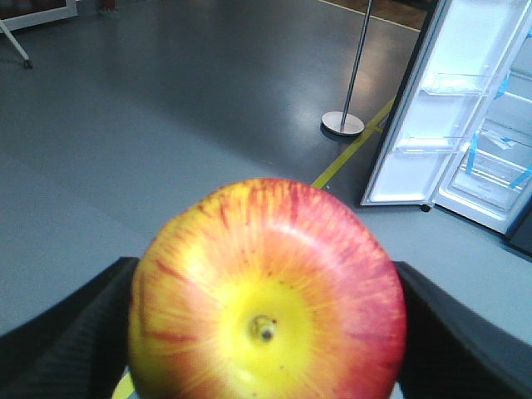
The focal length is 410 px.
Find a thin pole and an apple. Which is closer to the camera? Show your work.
Thin pole: pixel (353, 75), depth ≈ 232.9 cm
Apple: pixel (267, 294), depth ≈ 9.5 cm
Compare the depths: 9.5 < 232.9
Answer: apple
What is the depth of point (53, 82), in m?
2.539
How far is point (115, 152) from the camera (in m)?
2.082
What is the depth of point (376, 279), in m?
0.099
